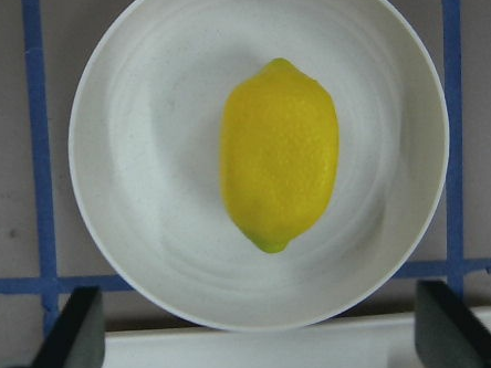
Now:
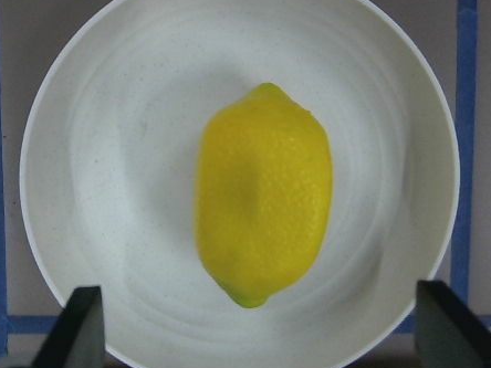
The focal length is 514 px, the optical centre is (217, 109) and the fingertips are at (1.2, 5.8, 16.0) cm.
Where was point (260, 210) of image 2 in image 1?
[279, 163]
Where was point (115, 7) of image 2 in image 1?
[144, 0]
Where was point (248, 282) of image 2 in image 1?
[270, 227]
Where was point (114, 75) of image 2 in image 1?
[144, 60]
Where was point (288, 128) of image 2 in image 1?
[299, 93]
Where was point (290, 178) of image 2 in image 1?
[303, 135]
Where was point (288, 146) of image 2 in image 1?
[300, 108]
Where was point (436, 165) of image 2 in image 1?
[428, 124]
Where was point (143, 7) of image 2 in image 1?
out of view
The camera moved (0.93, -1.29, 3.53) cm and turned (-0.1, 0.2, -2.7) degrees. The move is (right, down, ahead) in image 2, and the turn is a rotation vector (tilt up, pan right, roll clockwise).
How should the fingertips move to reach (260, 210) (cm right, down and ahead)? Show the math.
Match in image 1: (279, 163)
Lens distortion: small
Corrected for the turn = (279, 163) rotated by (0.1, -0.2, 2.7) degrees = (275, 165)
Parallax in y = 165 - 210 = -45 px
Pixels from centre = 165 - 109 = 56 px
Depth = (focal length * move down - pixels from centre * move ahead) / parallax = (514 * (-1.29) - 56 * 3.53) / (-45) = (-663.06 - 197.68) / (-45) = -860.74 / (-45) = 19.1 cm
Right of the camera = (x - centre x) * depth / focal length = (260 - 217) * 19.1 / 514 = 1.6 cm
Down from the camera = (y - centre y) * depth / focal length = (210 - 109) * 19.1 / 514 = 3.8 cm
Offset = (right, down, depth) - fingertips = (1.6, 3.8, 19.1) - (1.2, 5.8, 16.0) = (0.4, -2.0, 3.1) cm
Would closing now pinch that exact spot? no
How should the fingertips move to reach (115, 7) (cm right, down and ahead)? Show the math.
Match in image 1: (144, 0)
Lens distortion: small
Corrected for the turn = (144, 0) rotated by (0.1, -0.2, 2.7) degrees = (147, -4)
Parallax in x = 147 - 115 = 32 px
Pixels from centre = 147 - 217 = -70 px
Depth = (focal length * move right - pixels from centre * move ahead) / parallax = (514 * 0.93 - (-70) * 3.53) / 32 = (478.02 - (-247.1)) / 32 = 725.12 / 32 = 22.7 cm
Right of the camera = (x - centre x) * depth / focal length = (115 - 217) * 22.7 / 514 = -4.5 cm
Down from the camera = (y - centre y) * depth / focal length = (7 - 109) * 22.7 / 514 = -4.5 cm
Offset = (right, down, depth) - fingertips = (-4.5, -4.5, 22.7) - (1.2, 5.8, 16.0) = (-5.7, -10.3, 6.7) cm
Would closing now pinch that exact spot? no
